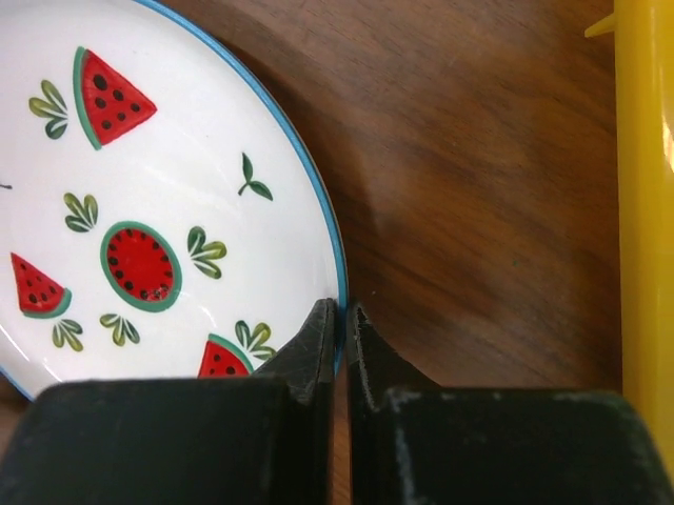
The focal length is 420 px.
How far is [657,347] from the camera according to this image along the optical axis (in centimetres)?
8.0

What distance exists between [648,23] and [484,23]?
0.220 ft

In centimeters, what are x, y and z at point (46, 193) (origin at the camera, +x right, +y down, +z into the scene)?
(-13.1, -2.9, 17.9)

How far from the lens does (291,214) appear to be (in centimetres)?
15.0

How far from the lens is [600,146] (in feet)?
0.410

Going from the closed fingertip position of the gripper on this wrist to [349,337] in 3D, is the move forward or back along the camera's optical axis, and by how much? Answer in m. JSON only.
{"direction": "back", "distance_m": 0.041}

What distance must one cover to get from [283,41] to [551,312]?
5.21 inches

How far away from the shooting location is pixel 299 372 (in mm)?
81

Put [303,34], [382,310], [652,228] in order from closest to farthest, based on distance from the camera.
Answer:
[652,228], [303,34], [382,310]

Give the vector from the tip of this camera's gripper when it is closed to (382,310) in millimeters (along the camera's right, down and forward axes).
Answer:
(16, 3, 15)

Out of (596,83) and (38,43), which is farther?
(38,43)

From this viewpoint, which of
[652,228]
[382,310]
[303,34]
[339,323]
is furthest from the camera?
[382,310]

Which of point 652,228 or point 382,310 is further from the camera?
point 382,310

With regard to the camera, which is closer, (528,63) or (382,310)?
(528,63)

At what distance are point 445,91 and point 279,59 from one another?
0.058 metres

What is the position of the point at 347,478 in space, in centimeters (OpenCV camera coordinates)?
(0.1, 10.7, 20.1)

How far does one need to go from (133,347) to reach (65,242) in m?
0.057

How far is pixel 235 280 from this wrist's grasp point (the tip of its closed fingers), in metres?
0.048

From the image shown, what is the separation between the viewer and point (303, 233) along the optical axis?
15.1 cm

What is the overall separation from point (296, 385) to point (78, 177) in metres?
0.153

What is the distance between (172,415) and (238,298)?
14.1 cm

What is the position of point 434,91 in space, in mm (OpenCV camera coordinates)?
(29, -54, 132)

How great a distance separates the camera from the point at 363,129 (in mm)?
142

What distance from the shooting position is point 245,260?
16.3 cm

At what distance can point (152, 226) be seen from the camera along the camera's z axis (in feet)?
0.561

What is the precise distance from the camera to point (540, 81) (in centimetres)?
12.3

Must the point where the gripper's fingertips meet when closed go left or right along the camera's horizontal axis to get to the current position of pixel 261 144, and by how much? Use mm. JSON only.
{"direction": "left", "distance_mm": 28}
